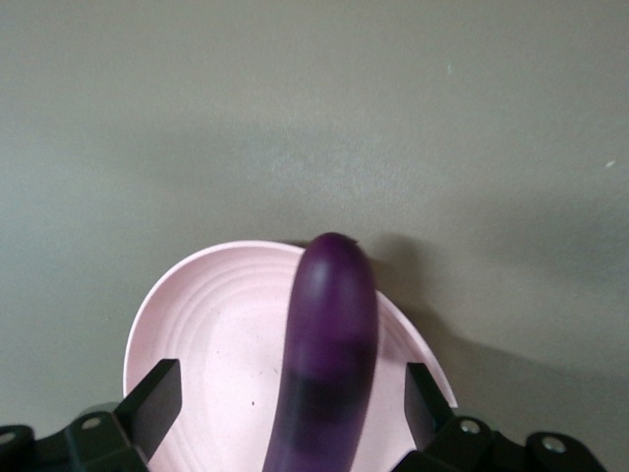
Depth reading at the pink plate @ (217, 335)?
22.4cm

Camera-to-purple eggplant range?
14.1cm

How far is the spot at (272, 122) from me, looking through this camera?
20.8cm

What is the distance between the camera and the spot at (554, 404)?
16.7cm

